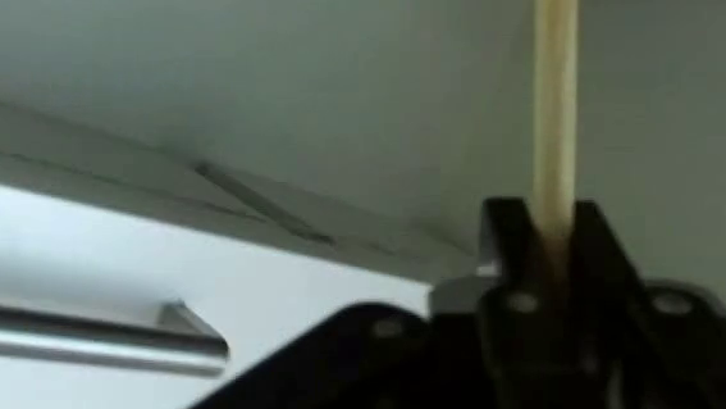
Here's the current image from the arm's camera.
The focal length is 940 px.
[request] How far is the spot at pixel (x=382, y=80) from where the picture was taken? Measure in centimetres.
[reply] 88.1 centimetres.
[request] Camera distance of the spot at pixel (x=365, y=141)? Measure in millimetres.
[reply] 898 millimetres.
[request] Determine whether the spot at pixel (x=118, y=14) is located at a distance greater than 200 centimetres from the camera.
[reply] No.
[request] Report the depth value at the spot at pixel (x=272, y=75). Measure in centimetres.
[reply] 80.3 centimetres.
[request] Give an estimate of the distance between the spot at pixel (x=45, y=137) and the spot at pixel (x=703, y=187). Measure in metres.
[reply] 0.539 metres.
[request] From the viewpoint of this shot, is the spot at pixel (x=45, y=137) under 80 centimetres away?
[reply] Yes.
